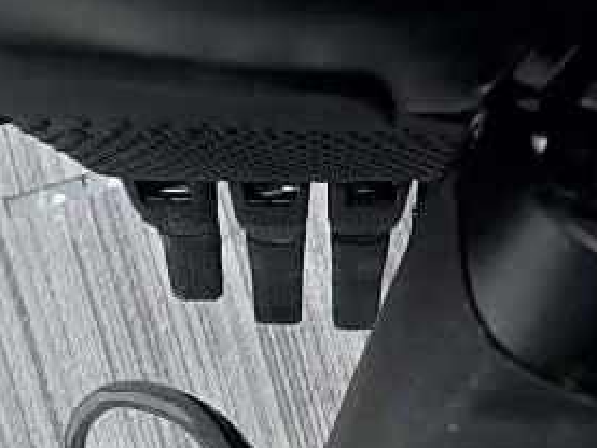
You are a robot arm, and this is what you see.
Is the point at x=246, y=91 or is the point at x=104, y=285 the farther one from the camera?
the point at x=104, y=285

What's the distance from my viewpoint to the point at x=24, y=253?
654 mm

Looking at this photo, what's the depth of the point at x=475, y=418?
65 mm

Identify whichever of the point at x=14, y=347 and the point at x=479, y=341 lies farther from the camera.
the point at x=14, y=347

